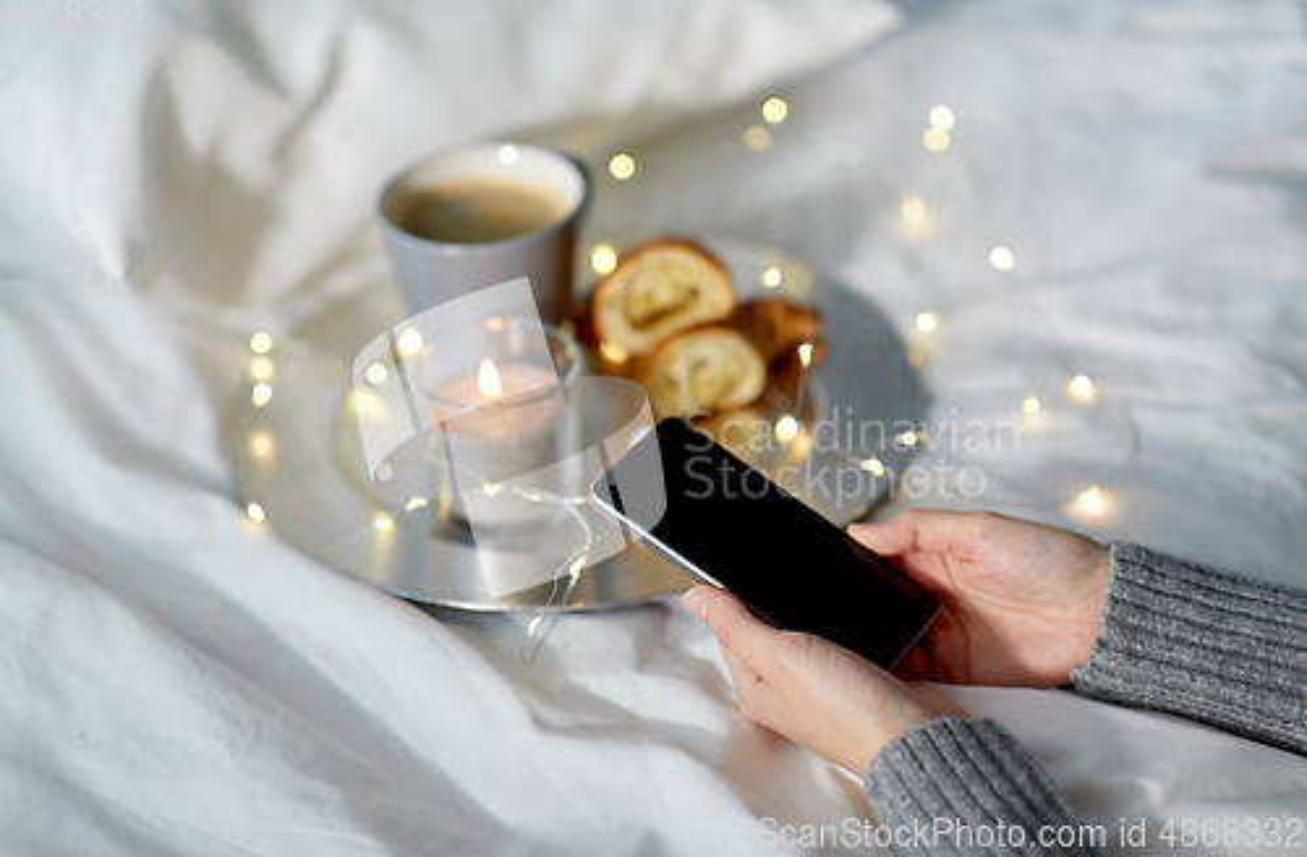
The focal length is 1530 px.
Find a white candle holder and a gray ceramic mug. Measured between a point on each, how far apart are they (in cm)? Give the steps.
White candle holder: at (503, 424), depth ≈ 61.9 cm
Gray ceramic mug: at (492, 257), depth ≈ 67.0 cm
Difference across the image ≈ 7.4 cm
Depth difference = 67.0 - 61.9 = 5.1 cm
Total distance = sqrt(difference across the image^2 + depth difference^2) = sqrt(7.4^2 + 5.1^2) = 9.0 cm
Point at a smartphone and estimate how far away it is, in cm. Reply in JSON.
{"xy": [761, 544], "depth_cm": 59.7}
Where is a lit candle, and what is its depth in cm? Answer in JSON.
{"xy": [500, 440], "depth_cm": 62.2}
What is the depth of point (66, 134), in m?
0.69
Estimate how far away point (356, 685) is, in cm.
58.2
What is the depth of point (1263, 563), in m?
0.63
